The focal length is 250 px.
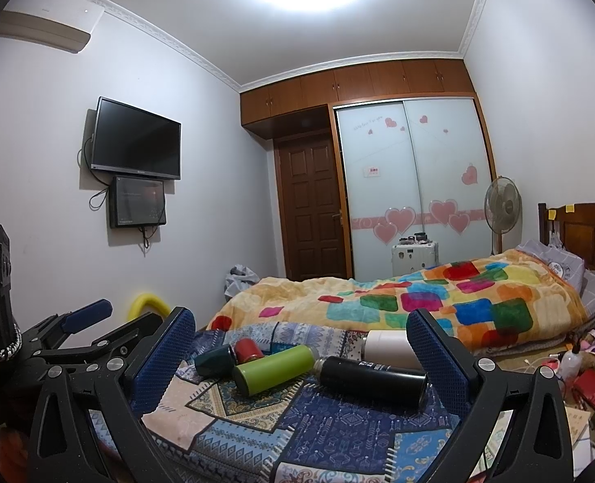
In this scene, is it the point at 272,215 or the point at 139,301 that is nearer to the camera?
the point at 139,301

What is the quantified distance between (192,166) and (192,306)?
1086 mm

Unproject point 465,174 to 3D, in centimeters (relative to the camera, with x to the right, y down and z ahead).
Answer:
(155.4, -61.8, 189.5)

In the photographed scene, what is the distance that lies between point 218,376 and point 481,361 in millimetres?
538

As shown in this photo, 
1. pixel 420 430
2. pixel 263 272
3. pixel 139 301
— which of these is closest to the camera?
pixel 420 430

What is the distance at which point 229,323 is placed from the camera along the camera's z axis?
3.078 ft

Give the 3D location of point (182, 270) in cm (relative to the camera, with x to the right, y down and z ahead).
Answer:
(-81.9, 20.9, 166.1)

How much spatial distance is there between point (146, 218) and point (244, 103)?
76.56 inches

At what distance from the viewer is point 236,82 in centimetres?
241.0

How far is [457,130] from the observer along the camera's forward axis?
1.869 meters

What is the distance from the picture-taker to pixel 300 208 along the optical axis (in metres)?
3.115

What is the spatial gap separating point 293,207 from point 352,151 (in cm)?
112.9

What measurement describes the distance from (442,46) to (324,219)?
248.2 cm

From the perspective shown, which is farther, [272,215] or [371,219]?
[272,215]

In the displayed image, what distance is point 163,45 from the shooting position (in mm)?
1355

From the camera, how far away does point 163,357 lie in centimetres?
7.9

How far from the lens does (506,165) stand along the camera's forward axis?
152.6 centimetres

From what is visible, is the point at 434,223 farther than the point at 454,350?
Yes

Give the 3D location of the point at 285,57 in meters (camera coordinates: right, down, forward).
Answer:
(-0.123, -1.850, 2.033)

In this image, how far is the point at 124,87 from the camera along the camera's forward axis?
111.7 centimetres

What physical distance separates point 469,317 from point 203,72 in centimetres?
270.5

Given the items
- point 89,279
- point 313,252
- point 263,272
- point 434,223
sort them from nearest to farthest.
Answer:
1. point 89,279
2. point 434,223
3. point 263,272
4. point 313,252

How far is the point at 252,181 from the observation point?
9.122 ft
